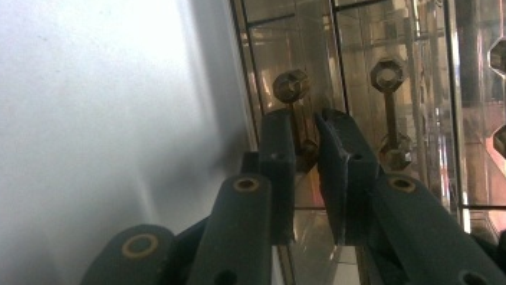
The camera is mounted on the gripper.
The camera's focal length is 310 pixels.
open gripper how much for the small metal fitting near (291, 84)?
1.1 centimeters
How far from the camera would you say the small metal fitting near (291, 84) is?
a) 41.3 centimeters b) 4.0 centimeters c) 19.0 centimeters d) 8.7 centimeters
d
